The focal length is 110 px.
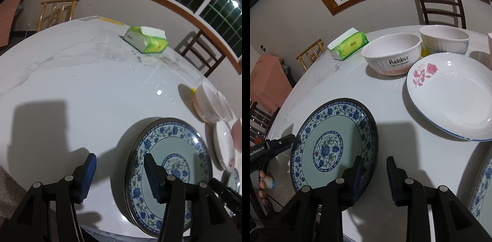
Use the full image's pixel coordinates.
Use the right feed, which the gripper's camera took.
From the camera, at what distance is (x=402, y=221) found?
3.54 inches

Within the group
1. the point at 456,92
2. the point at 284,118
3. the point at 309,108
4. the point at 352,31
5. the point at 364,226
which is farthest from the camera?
the point at 284,118

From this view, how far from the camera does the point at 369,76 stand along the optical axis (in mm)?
245

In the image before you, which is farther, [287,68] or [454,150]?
[287,68]

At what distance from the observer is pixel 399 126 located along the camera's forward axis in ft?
0.51

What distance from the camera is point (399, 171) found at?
0.289ft

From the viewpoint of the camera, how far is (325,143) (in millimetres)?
188

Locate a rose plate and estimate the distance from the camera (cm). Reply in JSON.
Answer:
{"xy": [458, 97], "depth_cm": 13.3}

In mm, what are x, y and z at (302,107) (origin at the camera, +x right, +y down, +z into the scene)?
(-223, -48, 323)

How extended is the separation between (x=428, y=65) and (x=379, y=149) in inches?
6.48

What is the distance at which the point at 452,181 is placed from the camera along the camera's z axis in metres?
0.09

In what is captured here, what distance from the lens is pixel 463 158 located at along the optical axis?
97 millimetres

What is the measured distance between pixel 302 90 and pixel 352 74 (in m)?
0.27

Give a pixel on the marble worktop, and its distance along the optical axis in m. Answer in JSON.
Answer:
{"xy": [391, 97], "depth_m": 0.188}

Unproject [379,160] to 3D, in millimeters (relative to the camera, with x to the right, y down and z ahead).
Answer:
(11, 52, 142)

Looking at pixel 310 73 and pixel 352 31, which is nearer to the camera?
pixel 352 31

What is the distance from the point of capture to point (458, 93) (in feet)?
0.45

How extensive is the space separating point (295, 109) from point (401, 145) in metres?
0.39

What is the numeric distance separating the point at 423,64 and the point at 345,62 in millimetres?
279
